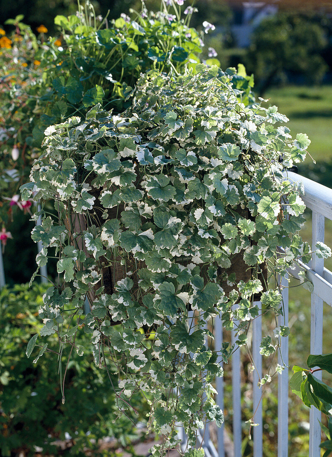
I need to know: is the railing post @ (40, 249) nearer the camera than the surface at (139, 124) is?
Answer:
no
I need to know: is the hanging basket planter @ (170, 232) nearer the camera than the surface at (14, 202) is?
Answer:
yes
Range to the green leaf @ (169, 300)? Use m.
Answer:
It's roughly 0.929 m from the lens.
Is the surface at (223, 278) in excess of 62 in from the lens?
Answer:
no
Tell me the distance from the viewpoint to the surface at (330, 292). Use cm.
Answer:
97.3 cm, roughly.
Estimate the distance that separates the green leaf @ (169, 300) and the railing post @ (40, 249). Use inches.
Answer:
Just about 34.9 in.
